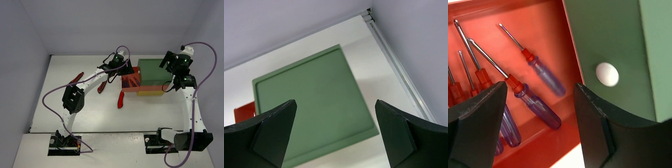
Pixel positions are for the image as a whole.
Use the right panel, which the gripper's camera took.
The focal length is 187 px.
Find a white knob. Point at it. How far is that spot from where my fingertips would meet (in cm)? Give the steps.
Where the fingertips would meet: at (540, 85), depth ~ 14.9 cm
White knob: at (607, 75), depth ~ 15.8 cm
Ahead = object depth - fingertip depth = 15.8 - 14.9 = 0.9 cm
Right of the fingertips ~ 5.7 cm
Down from the fingertips ~ -0.8 cm
Straight-line distance = sqrt(ahead**2 + right**2 + down**2) = sqrt(0.9**2 + 5.7**2 + (-0.8)**2) = 5.8 cm
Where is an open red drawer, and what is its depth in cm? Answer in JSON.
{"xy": [539, 5], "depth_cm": 24.1}
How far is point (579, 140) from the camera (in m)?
0.224
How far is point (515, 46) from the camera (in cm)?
22.7
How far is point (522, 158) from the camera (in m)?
0.216
